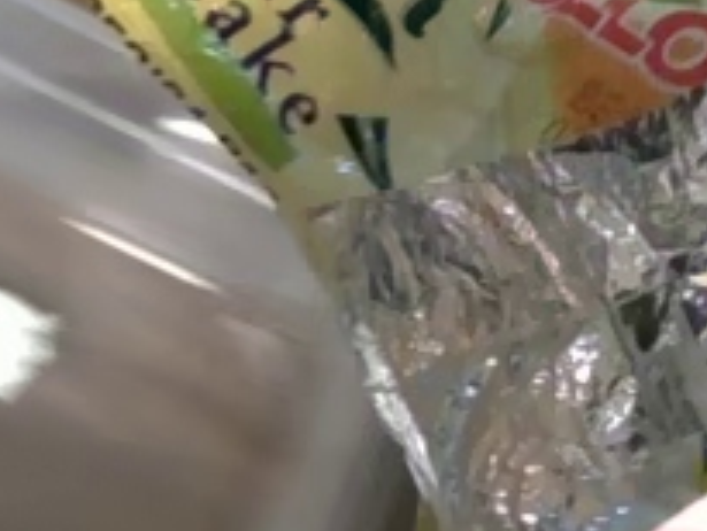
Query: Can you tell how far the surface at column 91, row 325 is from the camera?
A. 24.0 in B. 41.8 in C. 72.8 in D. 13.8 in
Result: D.
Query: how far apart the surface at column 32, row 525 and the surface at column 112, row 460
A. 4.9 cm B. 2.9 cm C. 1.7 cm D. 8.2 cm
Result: B.
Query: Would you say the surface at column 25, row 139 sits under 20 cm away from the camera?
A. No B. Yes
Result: A.
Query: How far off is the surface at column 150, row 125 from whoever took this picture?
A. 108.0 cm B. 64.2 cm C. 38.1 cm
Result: C.
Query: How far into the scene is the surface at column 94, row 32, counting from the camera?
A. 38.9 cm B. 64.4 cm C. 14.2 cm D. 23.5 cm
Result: A.
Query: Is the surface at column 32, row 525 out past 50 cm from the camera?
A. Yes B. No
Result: B.
